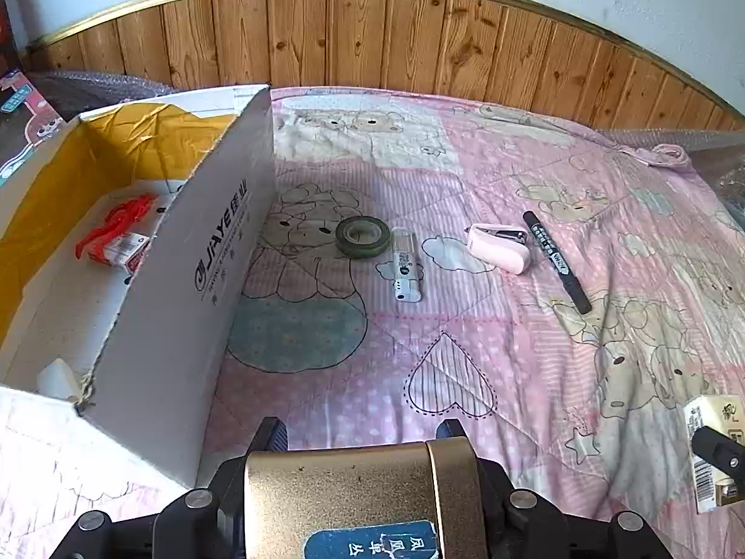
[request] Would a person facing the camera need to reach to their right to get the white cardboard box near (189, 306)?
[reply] yes
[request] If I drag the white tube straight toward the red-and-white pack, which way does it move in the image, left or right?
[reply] left
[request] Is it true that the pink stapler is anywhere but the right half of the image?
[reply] no
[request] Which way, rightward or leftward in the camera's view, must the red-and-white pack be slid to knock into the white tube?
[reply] rightward
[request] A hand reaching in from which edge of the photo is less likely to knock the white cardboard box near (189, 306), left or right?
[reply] right
